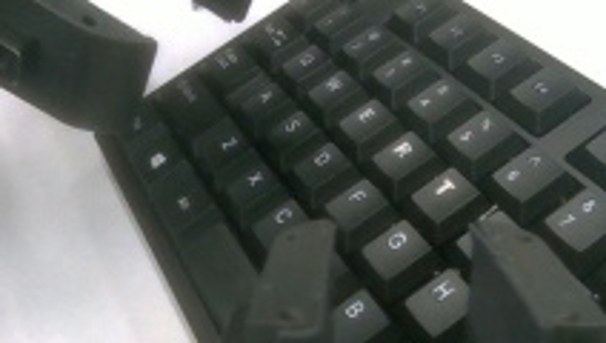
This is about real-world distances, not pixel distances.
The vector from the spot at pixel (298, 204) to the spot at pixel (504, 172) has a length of 5.9 cm.
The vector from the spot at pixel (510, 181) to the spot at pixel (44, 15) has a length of 10.9 cm.
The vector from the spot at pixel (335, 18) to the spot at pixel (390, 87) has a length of 4.4 cm.
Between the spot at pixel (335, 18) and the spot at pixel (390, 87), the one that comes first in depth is the spot at pixel (390, 87).
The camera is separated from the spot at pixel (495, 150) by 16.1 cm.
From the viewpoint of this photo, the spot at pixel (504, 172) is 15.5 cm away.
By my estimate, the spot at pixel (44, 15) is 9.2 cm from the camera.
